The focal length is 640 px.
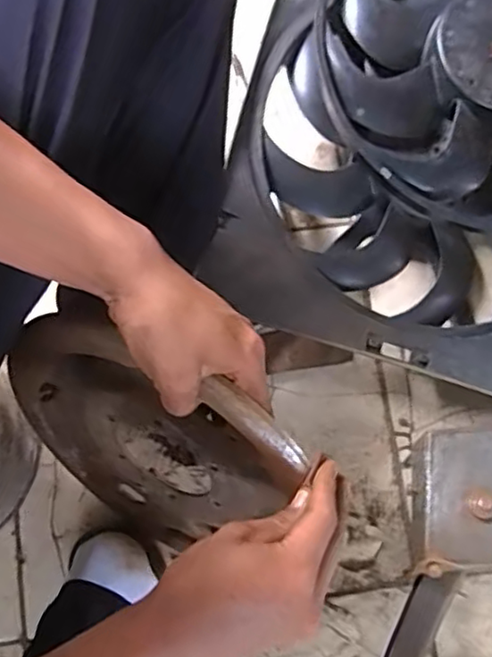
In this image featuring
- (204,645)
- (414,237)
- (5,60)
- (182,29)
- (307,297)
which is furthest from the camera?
(414,237)

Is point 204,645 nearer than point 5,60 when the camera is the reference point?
Yes

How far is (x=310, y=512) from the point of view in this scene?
39.2 centimetres

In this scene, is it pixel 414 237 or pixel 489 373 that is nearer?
pixel 489 373

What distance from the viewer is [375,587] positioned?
0.64 m

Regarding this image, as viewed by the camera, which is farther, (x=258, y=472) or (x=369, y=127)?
(x=369, y=127)

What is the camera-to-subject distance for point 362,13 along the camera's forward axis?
0.69 metres

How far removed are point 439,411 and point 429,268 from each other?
16.5 cm

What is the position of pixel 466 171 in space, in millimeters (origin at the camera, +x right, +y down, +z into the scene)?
(228, -159, 679)

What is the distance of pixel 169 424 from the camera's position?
48.7 centimetres

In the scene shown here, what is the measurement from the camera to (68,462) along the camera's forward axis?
612mm

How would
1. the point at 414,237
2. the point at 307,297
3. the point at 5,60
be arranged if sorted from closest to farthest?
1. the point at 5,60
2. the point at 307,297
3. the point at 414,237

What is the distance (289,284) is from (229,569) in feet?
1.06

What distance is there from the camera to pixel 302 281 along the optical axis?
631 mm

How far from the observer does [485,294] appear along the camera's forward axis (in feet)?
2.42

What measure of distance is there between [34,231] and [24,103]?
86 mm

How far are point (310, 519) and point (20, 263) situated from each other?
0.771 feet

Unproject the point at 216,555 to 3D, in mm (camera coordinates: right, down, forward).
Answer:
(-17, 136, 370)

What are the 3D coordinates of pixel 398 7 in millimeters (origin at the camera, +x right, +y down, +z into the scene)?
(155, -321, 682)

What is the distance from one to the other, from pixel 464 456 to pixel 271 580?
1.077 ft

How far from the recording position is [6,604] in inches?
24.73

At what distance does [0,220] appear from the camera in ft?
1.21

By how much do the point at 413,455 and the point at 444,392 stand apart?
0.254 feet
